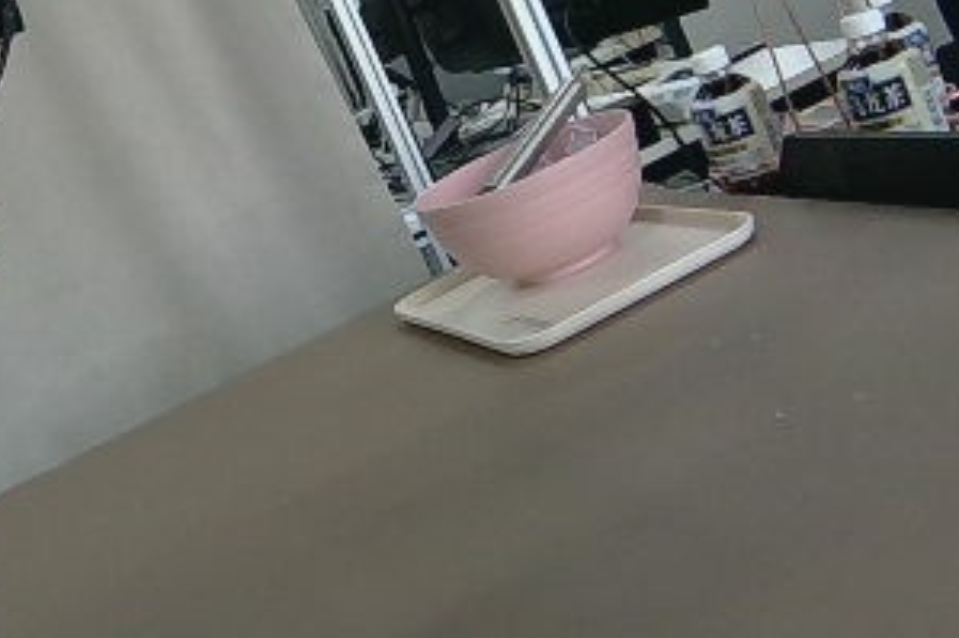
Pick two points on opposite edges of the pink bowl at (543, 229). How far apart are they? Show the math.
Actual size ≈ 16.9 cm
Opposite edges: (443, 245), (638, 172)
Size in pixels = sqrt((638 - 443)^2 + (245 - 172)^2) = 208 px
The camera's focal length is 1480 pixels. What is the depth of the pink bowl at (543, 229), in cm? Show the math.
Depth = focal length * actual size / size in pixels = 1480 * 16.9 / 208 = 120.2 cm
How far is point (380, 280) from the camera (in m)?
2.019
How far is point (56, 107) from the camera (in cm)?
197.1
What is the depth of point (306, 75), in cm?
202.0
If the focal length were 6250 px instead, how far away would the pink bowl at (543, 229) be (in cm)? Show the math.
Depth = focal length * actual size / size in pixels = 6250 * 16.9 / 208 = 507.8 cm
